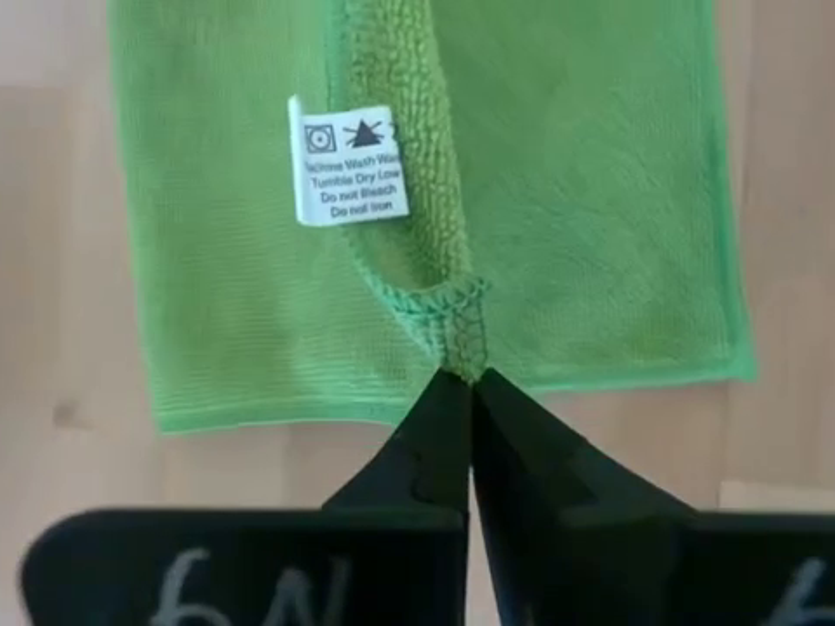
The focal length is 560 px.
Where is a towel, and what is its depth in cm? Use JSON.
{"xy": [550, 275], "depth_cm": 18.1}
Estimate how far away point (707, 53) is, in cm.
17.6
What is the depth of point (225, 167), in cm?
19.8
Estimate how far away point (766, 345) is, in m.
0.173
